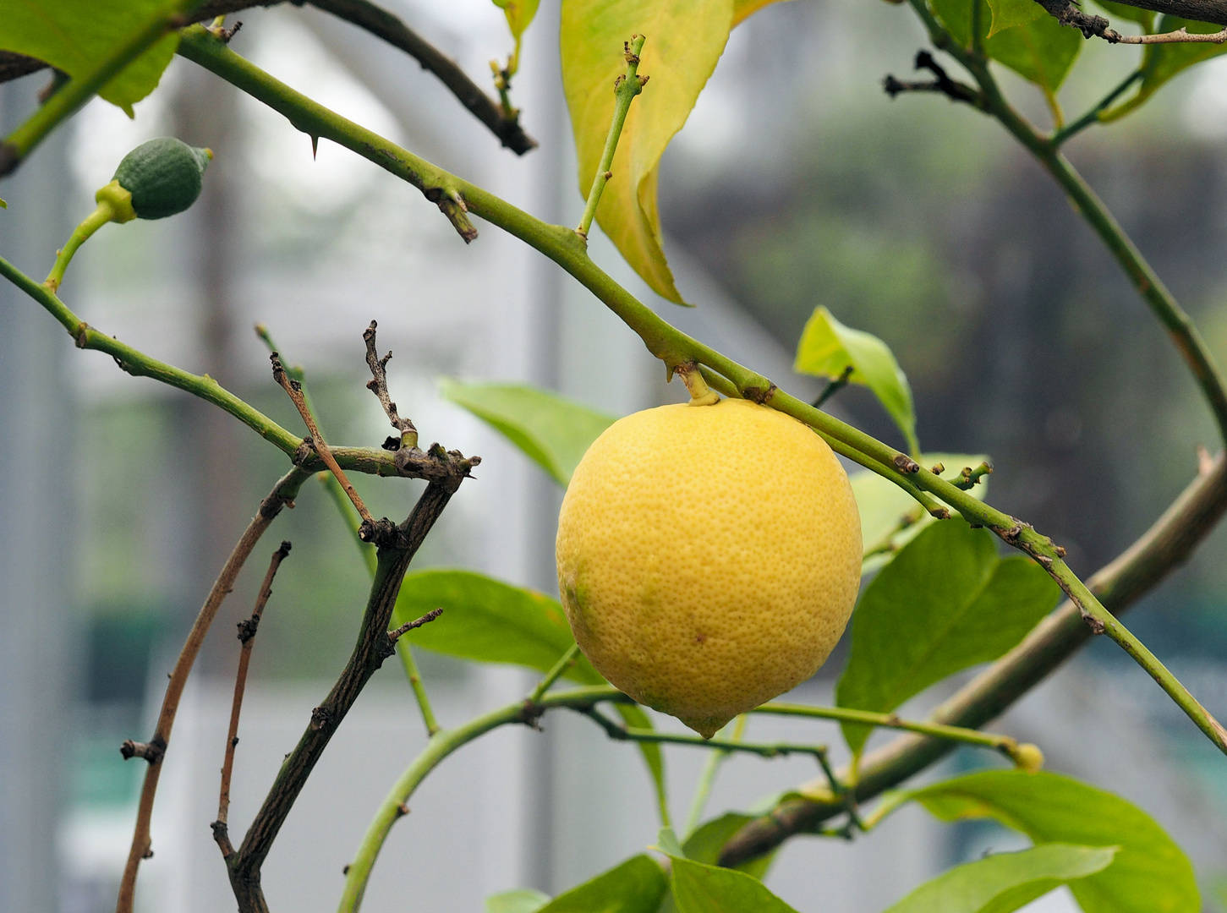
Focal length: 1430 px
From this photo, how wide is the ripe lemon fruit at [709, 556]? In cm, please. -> 7.2 centimeters.
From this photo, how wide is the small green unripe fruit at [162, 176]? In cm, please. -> 1.8 centimeters.
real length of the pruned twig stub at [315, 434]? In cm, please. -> 4.3 centimeters.
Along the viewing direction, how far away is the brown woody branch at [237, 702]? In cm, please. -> 33.1 centimeters.
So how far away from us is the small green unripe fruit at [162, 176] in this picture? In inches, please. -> 13.4 inches.
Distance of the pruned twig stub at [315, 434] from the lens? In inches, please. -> 12.3 inches.
